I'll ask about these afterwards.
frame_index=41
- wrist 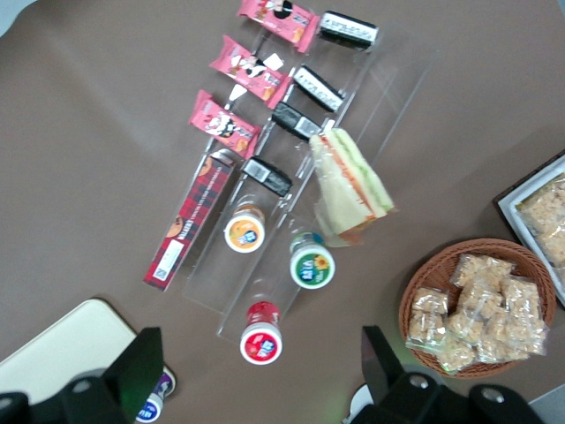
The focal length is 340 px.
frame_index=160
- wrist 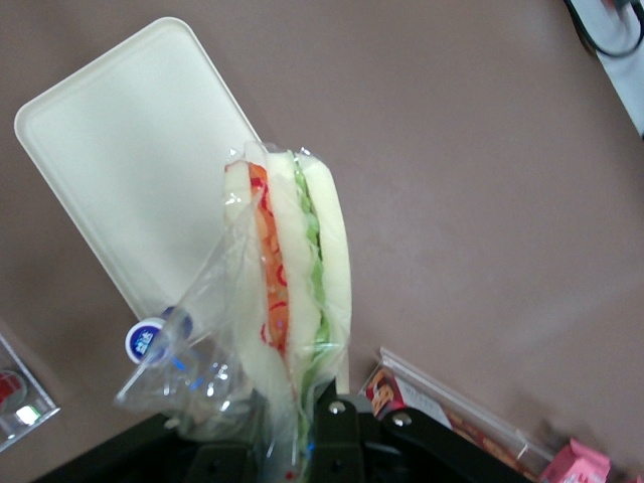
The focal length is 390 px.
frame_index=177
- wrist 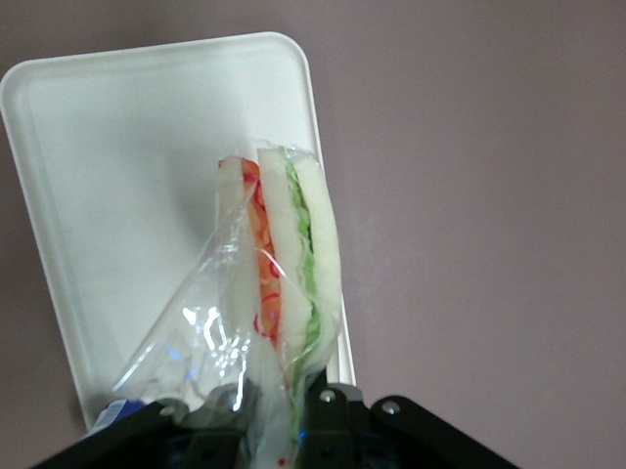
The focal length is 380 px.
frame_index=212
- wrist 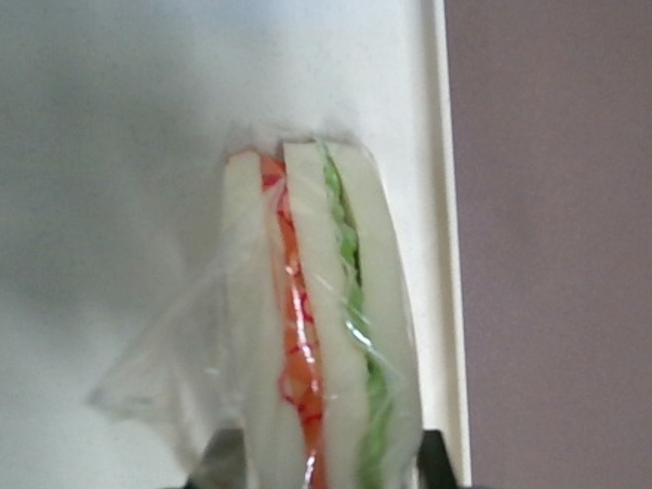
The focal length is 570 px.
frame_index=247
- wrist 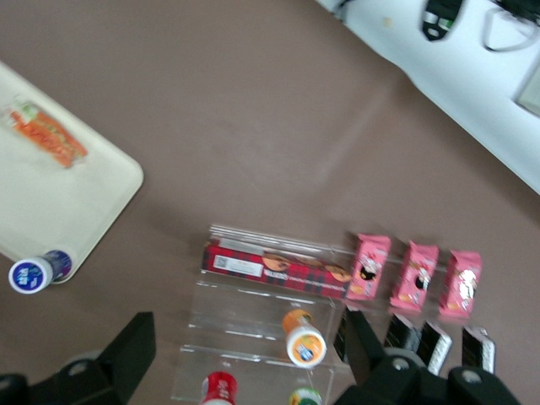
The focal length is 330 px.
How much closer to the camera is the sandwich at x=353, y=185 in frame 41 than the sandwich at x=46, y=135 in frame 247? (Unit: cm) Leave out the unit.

16

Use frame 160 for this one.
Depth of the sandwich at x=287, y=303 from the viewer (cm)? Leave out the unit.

14

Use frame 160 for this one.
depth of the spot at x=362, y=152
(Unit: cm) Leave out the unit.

52

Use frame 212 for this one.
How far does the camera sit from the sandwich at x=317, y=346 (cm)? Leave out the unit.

14

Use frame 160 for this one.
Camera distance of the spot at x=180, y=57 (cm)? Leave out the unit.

50

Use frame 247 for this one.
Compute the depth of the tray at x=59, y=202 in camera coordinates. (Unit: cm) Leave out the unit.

57

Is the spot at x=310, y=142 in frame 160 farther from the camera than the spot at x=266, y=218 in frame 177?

yes

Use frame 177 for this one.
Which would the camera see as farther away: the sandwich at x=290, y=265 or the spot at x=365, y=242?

spot at x=365, y=242

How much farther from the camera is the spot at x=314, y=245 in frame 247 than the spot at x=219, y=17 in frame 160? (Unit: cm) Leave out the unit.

13

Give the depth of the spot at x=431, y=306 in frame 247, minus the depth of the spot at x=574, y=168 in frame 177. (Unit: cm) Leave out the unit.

26

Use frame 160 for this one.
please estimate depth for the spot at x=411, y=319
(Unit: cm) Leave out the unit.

53

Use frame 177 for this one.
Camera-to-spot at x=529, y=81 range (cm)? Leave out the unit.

38

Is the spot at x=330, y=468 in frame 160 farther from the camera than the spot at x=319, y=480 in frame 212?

no

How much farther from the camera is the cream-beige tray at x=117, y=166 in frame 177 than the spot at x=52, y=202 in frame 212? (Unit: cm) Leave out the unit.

15

